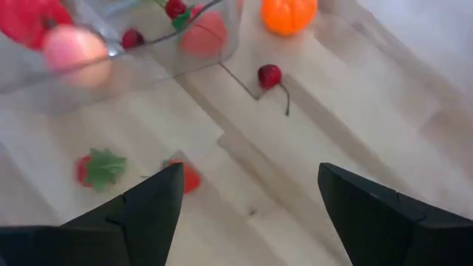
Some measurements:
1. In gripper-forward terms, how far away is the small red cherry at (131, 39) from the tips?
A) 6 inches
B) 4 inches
A
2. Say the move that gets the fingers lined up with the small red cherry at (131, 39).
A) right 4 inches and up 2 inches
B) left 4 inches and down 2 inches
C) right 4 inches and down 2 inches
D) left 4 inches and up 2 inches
D
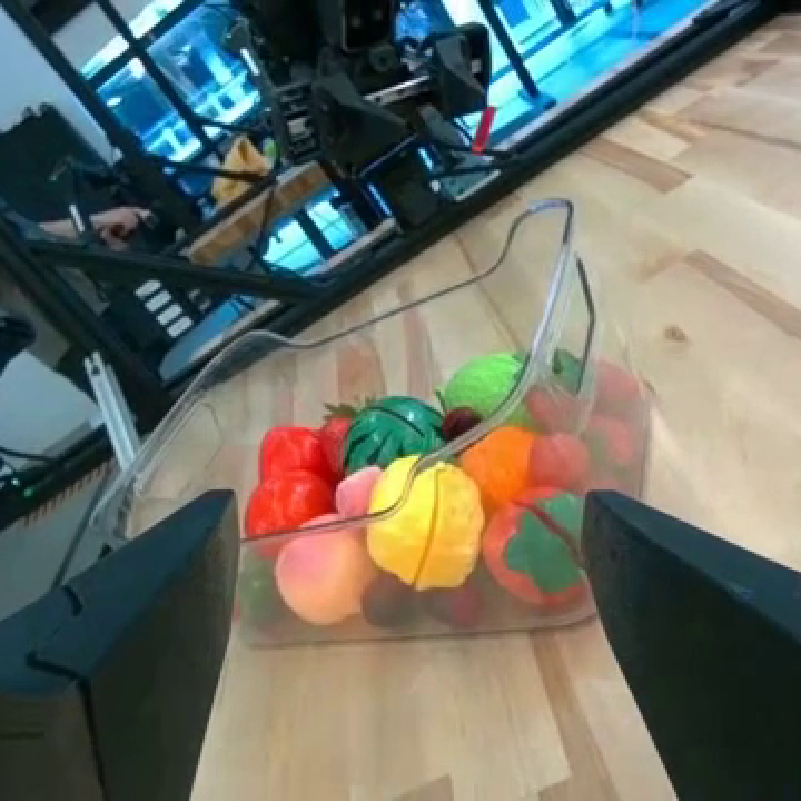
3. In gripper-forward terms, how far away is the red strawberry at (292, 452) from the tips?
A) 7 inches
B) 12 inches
B
